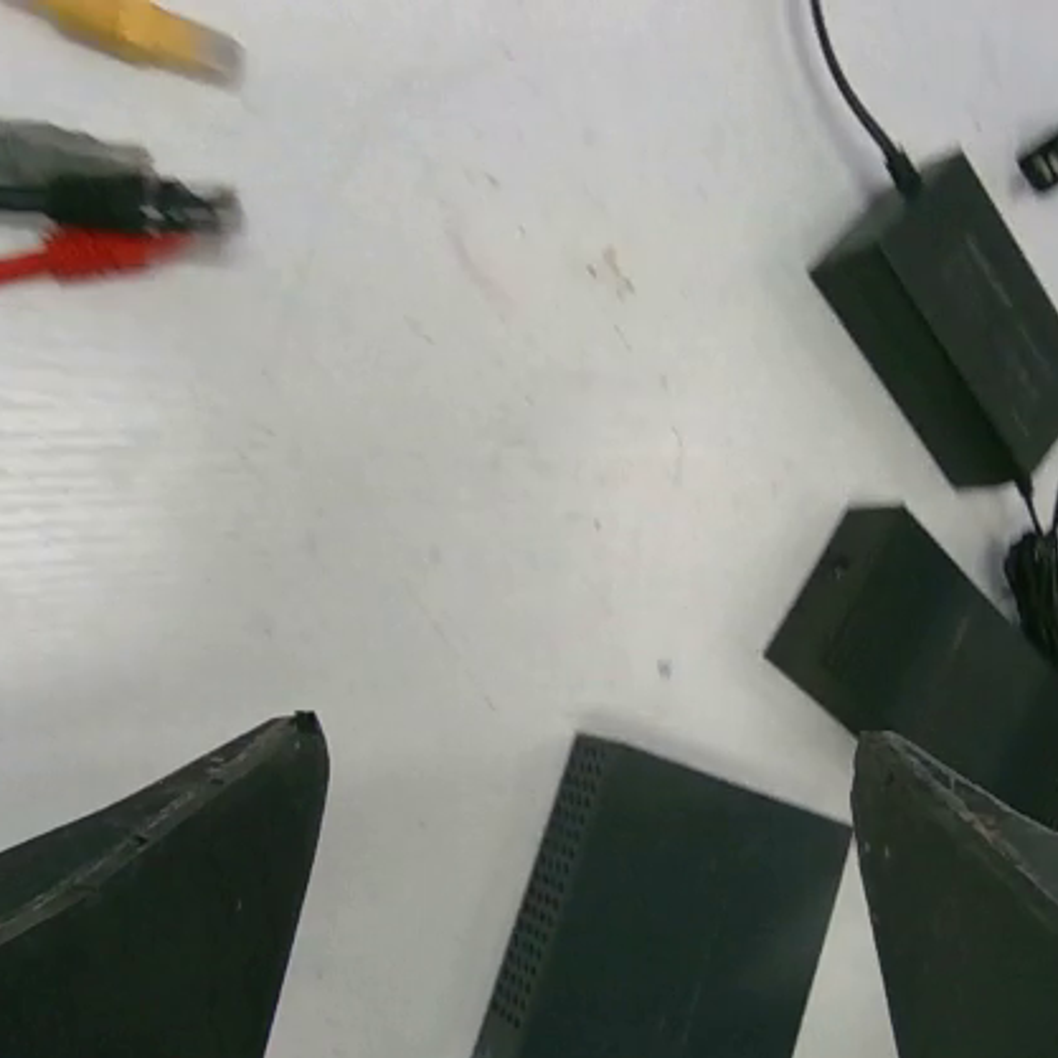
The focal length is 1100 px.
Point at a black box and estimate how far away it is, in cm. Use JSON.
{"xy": [929, 285], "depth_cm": 36.8}
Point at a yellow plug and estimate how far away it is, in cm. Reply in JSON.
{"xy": [204, 52], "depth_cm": 28.5}
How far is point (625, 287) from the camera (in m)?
0.351
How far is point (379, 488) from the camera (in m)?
0.311
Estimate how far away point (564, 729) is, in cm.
34.1
